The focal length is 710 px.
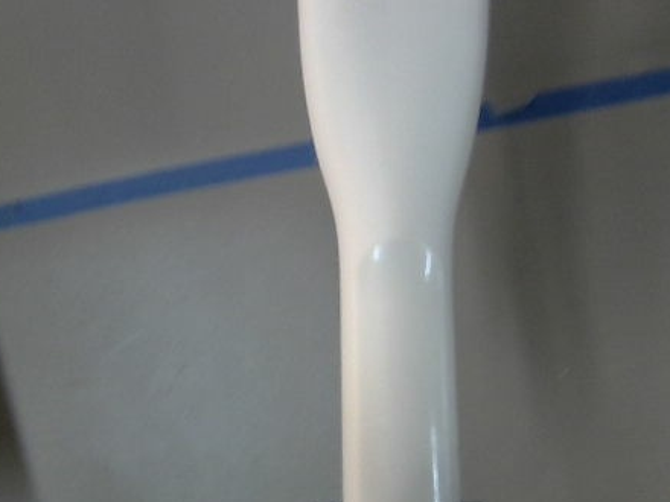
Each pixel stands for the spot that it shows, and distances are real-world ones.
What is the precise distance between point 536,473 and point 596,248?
97mm

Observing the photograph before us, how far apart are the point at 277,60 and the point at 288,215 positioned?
0.061 metres

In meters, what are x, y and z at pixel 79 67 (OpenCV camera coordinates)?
(-0.102, -0.073, 0.290)

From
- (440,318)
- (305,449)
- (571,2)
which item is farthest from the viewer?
(305,449)

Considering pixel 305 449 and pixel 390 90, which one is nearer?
pixel 390 90

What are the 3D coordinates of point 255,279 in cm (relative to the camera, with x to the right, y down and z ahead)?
(-3.3, 1.2, 29.2)

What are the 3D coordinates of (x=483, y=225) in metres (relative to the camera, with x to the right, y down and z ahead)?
(0.060, -0.010, 0.284)

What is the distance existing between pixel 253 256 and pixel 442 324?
165mm

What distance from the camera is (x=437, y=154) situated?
138mm

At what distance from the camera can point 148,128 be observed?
0.951 feet

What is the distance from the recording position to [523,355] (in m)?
0.288

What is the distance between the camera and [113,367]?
0.299 meters

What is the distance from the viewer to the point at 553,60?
278 mm

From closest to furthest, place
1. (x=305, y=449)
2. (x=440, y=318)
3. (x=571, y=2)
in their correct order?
(x=440, y=318) < (x=571, y=2) < (x=305, y=449)

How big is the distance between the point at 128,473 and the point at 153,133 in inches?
5.73

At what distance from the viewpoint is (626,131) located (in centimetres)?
27.8

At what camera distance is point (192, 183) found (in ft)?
0.952

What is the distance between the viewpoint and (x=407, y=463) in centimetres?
13.0

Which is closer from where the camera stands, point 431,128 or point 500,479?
point 431,128

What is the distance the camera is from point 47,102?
0.956 ft

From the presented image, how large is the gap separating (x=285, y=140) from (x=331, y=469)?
0.139 metres

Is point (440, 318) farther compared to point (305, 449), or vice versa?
point (305, 449)

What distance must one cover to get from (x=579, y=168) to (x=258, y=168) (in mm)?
128
